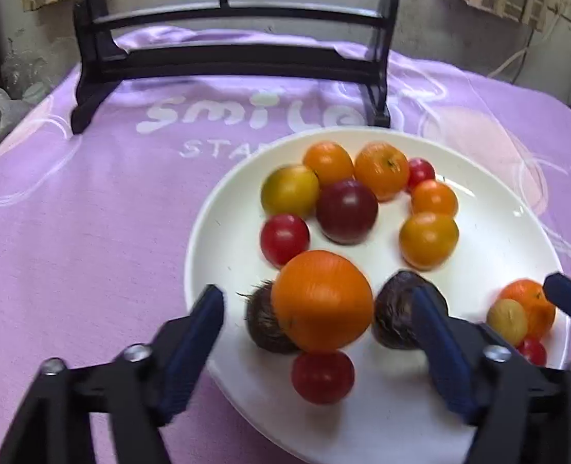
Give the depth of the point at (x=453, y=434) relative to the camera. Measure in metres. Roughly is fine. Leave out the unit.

0.13

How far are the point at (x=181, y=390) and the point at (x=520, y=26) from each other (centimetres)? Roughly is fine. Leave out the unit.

117

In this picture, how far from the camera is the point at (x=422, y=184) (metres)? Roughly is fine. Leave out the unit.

0.21

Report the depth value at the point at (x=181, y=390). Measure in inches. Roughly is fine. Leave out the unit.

3

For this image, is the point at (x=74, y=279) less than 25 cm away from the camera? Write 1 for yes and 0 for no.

1

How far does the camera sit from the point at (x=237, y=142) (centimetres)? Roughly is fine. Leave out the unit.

27

